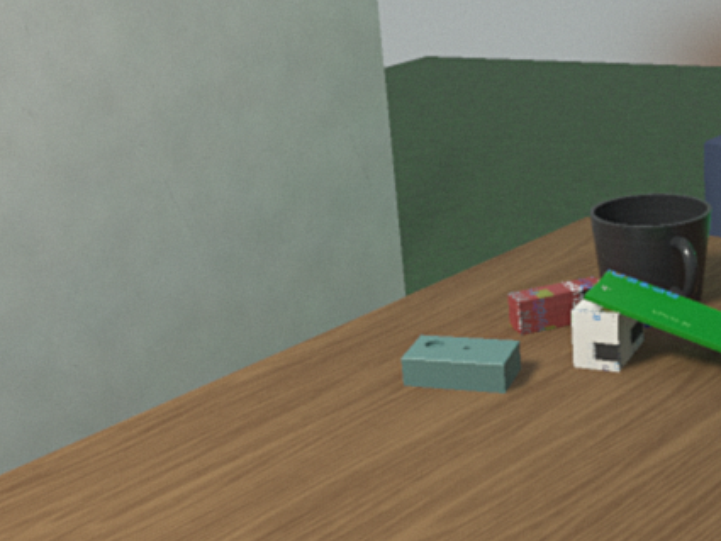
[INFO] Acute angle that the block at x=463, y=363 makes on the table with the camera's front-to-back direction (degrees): 66
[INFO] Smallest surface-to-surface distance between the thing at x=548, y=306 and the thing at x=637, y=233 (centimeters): 1
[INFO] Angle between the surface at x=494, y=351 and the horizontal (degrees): 0
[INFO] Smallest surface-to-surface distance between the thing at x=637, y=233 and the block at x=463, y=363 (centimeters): 14
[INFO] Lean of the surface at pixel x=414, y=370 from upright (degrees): 0
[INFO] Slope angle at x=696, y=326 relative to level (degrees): 17
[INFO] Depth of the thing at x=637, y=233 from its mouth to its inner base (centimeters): 8
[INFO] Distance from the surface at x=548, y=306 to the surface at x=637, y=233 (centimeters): 9
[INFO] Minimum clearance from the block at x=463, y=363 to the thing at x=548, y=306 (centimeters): 7
